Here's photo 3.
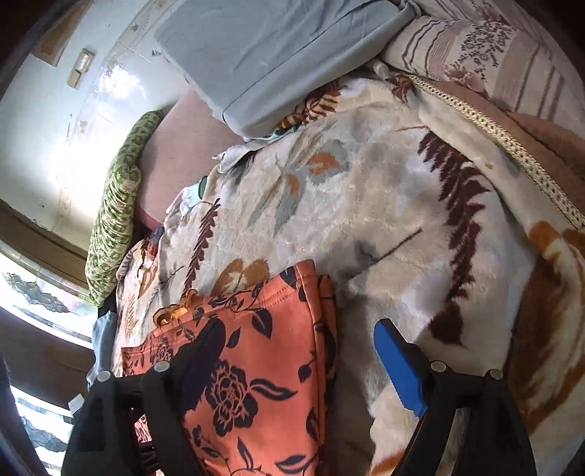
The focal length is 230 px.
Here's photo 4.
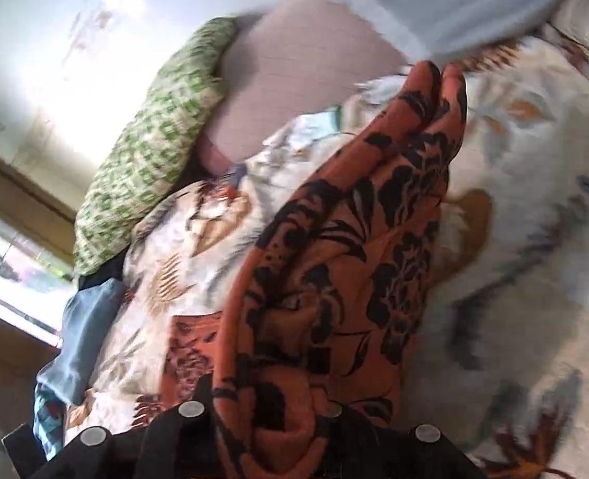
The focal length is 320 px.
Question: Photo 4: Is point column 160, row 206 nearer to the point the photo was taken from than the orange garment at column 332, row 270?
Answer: nope

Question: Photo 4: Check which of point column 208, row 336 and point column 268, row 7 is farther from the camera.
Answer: Probably point column 268, row 7.

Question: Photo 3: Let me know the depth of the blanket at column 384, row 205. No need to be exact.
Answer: 18 centimeters, roughly.

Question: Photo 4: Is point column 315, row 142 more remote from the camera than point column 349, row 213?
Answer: yep

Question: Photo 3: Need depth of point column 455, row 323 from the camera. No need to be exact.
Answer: The camera is 10 centimeters from point column 455, row 323.

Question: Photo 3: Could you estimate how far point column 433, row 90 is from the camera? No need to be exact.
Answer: Roughly 17 centimeters from the viewpoint.

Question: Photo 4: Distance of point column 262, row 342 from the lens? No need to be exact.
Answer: The camera is 9 centimeters from point column 262, row 342.

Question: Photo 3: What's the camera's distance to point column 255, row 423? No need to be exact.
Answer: Around 14 centimeters.

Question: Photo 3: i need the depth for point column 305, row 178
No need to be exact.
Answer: Maybe 26 centimeters.

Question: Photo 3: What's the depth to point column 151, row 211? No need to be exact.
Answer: Around 57 centimeters.

